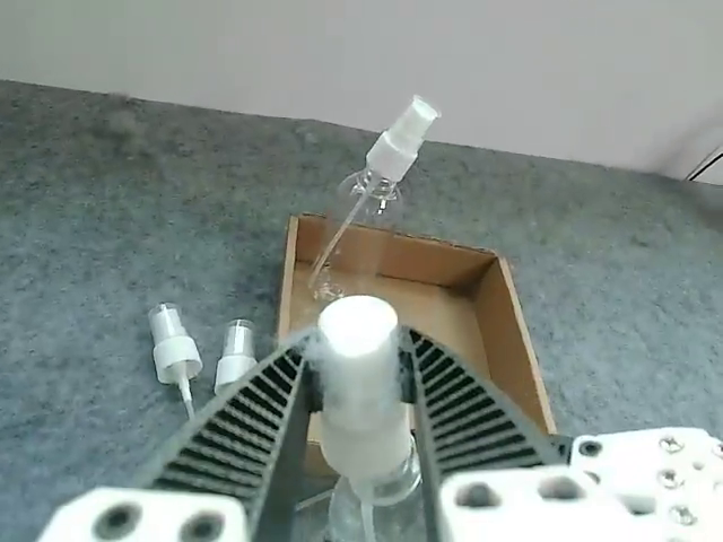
How far is the point at (173,359) from me, looking through this camera?
Answer:
about 25.1 centimeters
Looking at this photo, would you say the point at (314,164) is nearer to the camera than the point at (420,369)?
Answer:
nope
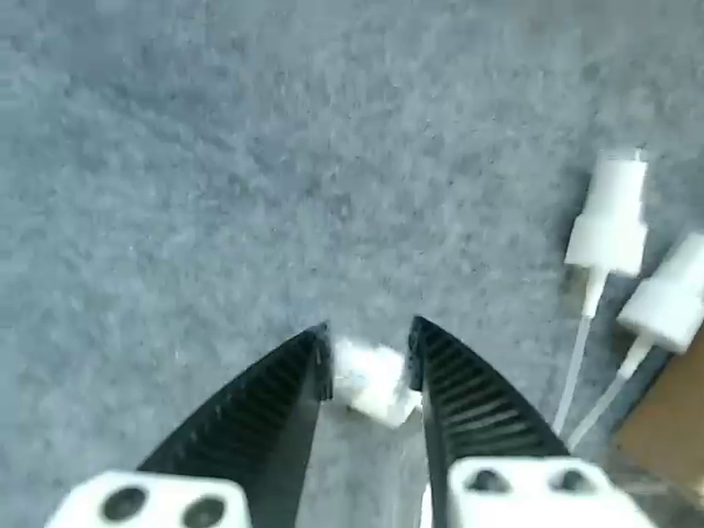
How far is the point at (488,204) from me, looking through this camera?
Answer:
about 17.6 centimeters
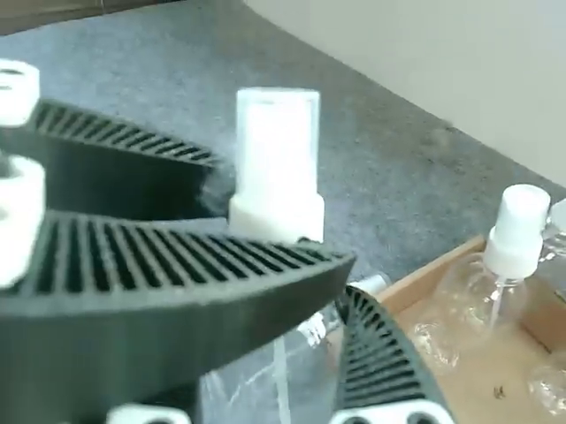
How far is the point at (15,36) from me, looking through this camera?
Answer:
about 50.7 centimeters
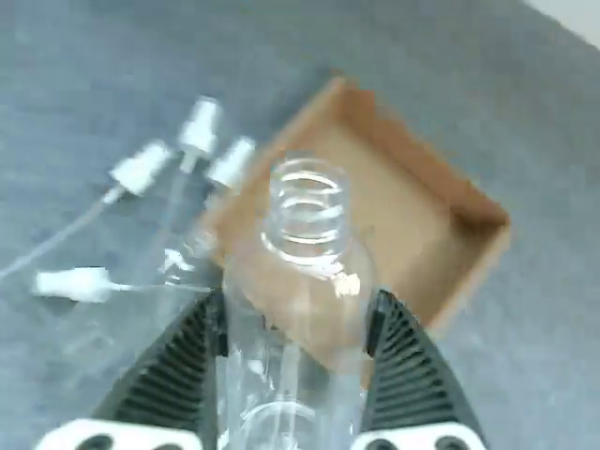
How far is the point at (367,214) from me, looking through this camera?
Answer:
about 31.4 centimeters
